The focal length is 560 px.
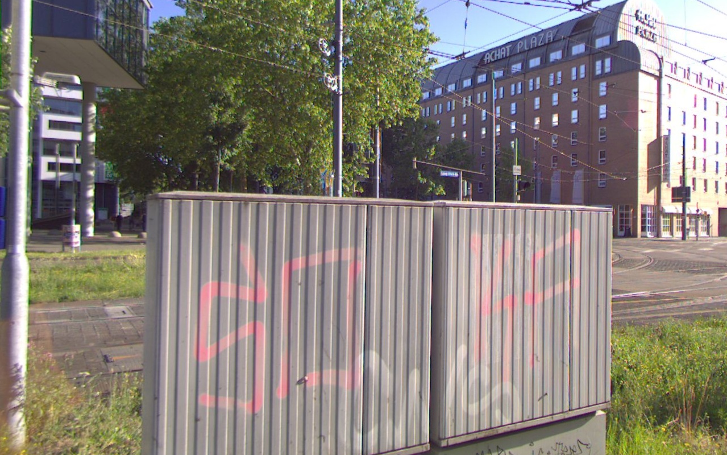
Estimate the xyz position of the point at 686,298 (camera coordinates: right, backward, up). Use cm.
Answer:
(676, -1121, -144)

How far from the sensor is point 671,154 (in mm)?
69062

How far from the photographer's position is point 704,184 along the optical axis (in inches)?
2974

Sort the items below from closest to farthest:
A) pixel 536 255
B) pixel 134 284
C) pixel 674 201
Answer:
pixel 536 255
pixel 134 284
pixel 674 201

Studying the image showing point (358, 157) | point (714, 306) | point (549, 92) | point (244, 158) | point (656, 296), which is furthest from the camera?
point (549, 92)

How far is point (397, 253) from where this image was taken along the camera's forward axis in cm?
243

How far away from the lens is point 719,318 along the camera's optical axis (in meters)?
8.44

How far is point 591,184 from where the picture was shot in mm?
69012

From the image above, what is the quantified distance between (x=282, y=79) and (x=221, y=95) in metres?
4.88

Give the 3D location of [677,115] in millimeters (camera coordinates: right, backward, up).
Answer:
(41281, -69775, 14128)

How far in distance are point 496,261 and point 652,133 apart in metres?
73.3

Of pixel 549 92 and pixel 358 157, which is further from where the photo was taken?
pixel 549 92

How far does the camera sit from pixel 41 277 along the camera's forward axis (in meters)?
12.5

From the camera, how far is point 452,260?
2.55m

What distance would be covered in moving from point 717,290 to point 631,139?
191 feet

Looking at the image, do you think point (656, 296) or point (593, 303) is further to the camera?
point (656, 296)

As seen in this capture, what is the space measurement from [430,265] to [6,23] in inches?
133

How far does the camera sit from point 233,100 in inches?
1114

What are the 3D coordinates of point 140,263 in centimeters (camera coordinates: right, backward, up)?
(-606, -1599, -92)

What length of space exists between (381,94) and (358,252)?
117 ft

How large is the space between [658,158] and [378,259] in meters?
74.6

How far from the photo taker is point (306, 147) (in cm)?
3448

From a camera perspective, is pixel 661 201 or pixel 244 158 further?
pixel 661 201
